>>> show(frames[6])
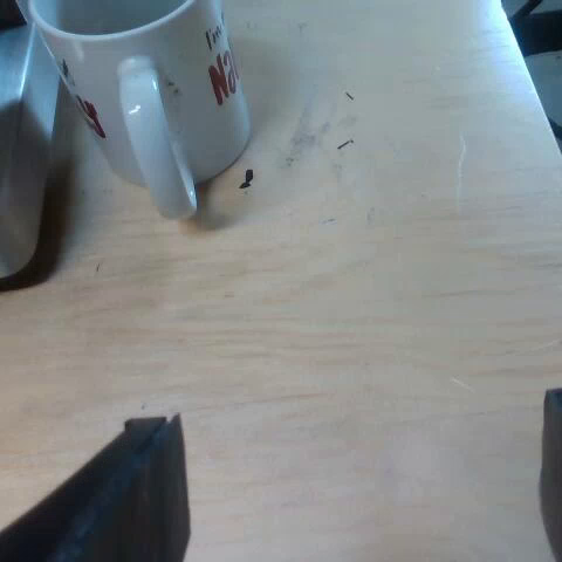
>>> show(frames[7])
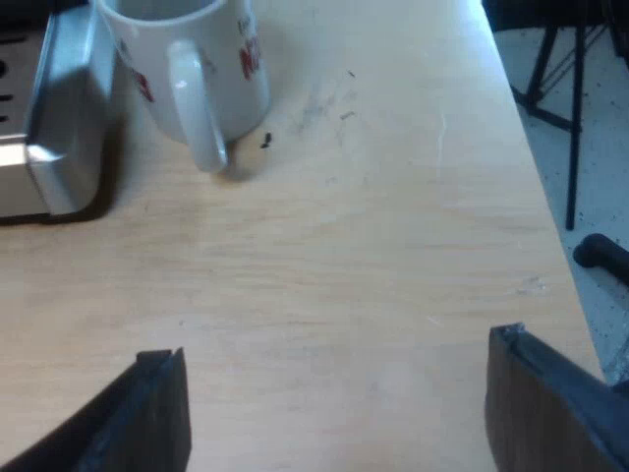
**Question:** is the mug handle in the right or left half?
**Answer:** Left

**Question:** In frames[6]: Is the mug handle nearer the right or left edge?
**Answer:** Left

